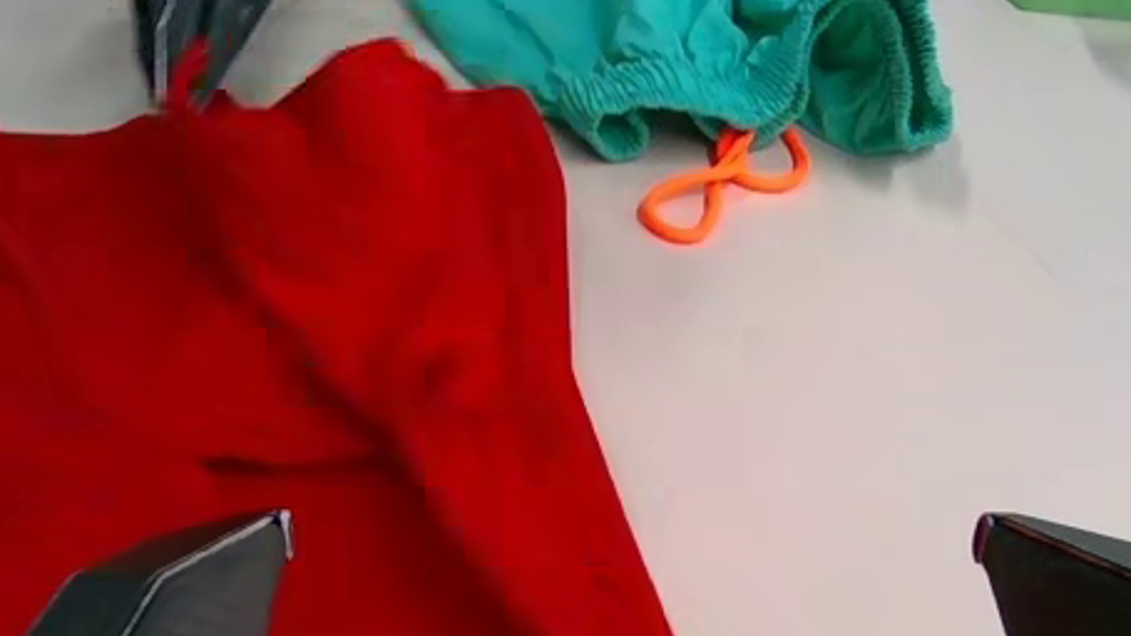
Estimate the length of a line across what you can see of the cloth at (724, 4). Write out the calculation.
Actual size ~ 20.6 cm
Endpoints: (413, 4), (925, 4)
Apparent size = 925 - 413 = 512 px
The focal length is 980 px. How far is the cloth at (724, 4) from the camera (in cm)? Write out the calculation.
Depth = focal length * actual size / apparent size = 980 * 20.6 / 512 = 39.4 cm
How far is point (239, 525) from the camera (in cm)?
9.1
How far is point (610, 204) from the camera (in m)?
0.35
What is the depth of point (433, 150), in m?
0.31
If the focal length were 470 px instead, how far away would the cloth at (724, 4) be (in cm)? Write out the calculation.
Depth = focal length * actual size / apparent size = 470 * 20.6 / 512 = 18.9 cm
